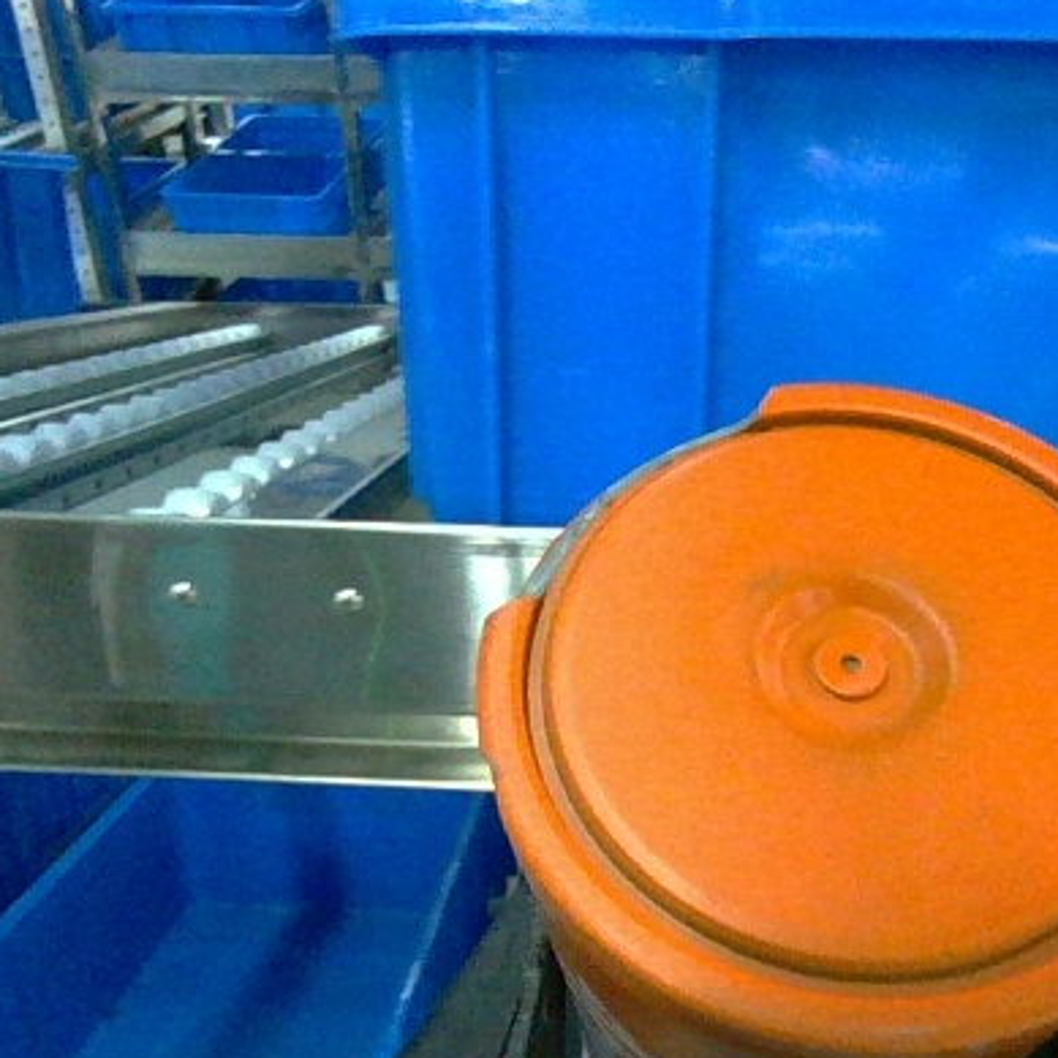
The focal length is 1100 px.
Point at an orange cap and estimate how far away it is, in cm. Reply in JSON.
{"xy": [858, 719], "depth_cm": 6.3}
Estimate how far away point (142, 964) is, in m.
0.975
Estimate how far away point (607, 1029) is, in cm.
7.4
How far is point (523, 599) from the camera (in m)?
0.071
